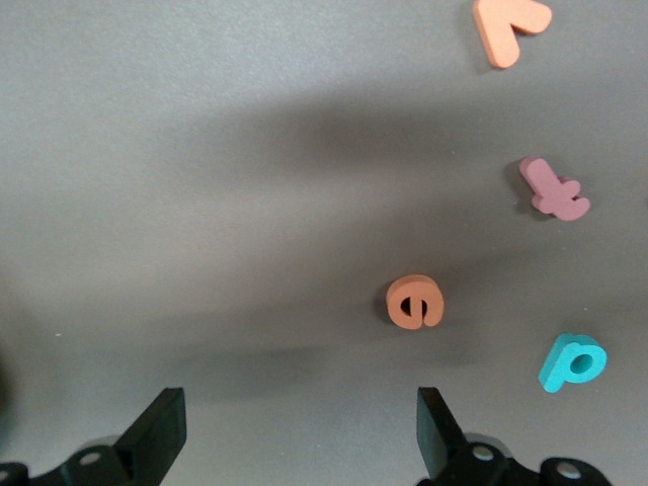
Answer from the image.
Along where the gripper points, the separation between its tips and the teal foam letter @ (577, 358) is 3 centimeters.
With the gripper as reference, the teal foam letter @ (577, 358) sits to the right.
